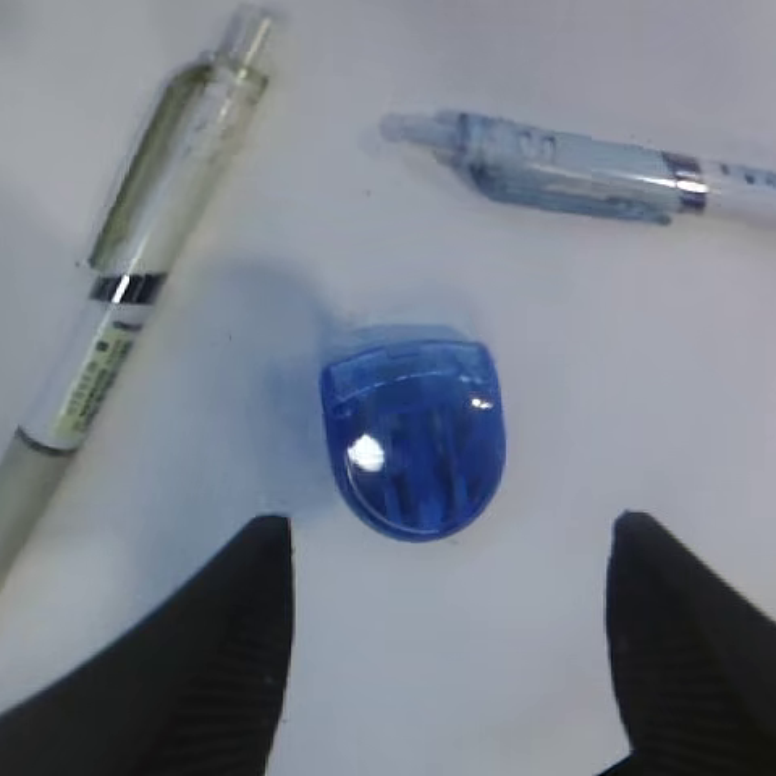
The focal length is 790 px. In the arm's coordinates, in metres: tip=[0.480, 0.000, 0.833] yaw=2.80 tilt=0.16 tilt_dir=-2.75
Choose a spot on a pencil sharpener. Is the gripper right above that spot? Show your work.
Pencil sharpener: pixel (413, 429)
Going straight down, the gripper lands at: (424, 464)
Offset right in the image ≈ -0.003 m
Offset up in the image ≈ 0.008 m
Image right, in the arm's axes = (cos(yaw), sin(yaw)) = (cos(2.80), sin(2.80)) = (-0.942, 0.335)
Image up, in the arm's axes = (-sin(yaw), cos(yaw)) = (-0.335, -0.942)
Move = offset right × image right + offset up × image up = -0.003 × (-0.942, 0.335) + 0.008 × (-0.335, -0.942) = (0.000, -0.009) m
New position = tip + move = (0.480, 0.000) + (0.000, -0.009) = (0.480, -0.009) m
Length of the move = √(0.000² + (-0.009)²) = 0.009 m
Lined up (within 0.02 m)? 0.009 < 0.02, so yes
